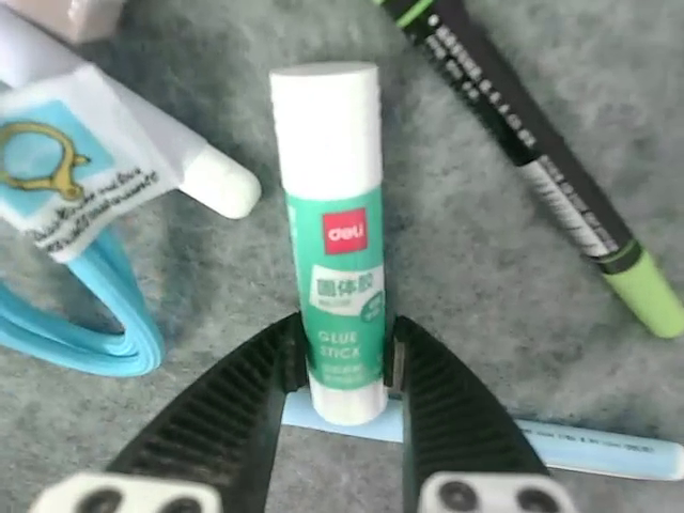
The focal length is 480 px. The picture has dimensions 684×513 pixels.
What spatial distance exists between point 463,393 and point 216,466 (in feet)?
0.16

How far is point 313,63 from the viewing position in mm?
101

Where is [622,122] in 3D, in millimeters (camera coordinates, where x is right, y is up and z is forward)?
(58, 29, 104)

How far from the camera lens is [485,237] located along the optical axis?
117mm

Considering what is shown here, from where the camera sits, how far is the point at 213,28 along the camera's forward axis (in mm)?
99

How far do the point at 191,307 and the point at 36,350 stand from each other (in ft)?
0.12

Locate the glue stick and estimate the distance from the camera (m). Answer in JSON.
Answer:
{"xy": [331, 214], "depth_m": 0.100}

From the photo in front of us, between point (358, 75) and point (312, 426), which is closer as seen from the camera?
point (358, 75)

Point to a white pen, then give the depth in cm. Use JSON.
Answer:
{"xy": [214, 182], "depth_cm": 10.4}

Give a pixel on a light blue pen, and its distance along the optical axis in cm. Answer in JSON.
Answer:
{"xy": [599, 454], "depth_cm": 13.7}

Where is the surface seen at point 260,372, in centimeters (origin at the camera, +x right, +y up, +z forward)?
(-2.0, -2.5, 10.6)

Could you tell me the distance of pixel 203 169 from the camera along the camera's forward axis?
0.10 metres

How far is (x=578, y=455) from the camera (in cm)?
13.7

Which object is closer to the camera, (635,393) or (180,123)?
(180,123)

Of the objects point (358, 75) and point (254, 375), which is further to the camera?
point (254, 375)

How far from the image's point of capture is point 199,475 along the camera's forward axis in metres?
0.08

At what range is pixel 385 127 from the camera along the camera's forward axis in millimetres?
106

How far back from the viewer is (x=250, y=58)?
101mm

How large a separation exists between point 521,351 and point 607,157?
0.06 metres

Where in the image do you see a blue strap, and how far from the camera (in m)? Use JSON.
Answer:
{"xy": [133, 344], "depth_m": 0.123}

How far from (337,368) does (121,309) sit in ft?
0.17
